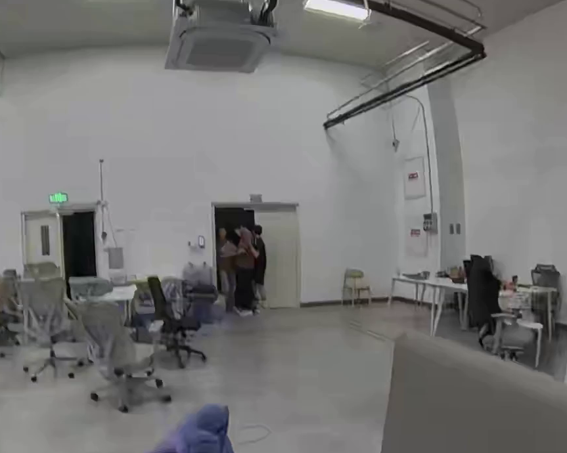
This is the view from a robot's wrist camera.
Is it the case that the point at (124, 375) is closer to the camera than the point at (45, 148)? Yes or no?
Yes.
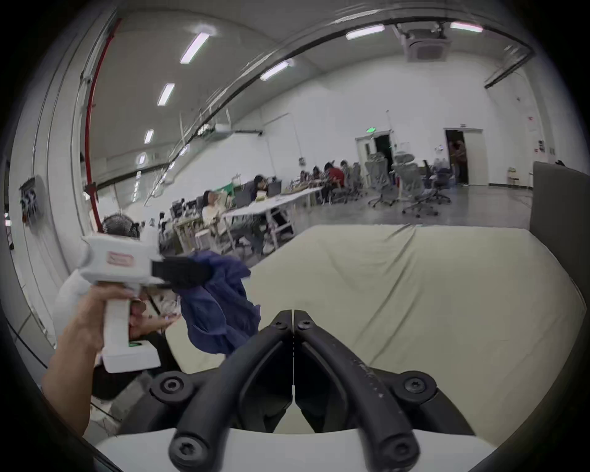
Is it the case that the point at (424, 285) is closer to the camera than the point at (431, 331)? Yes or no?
No.
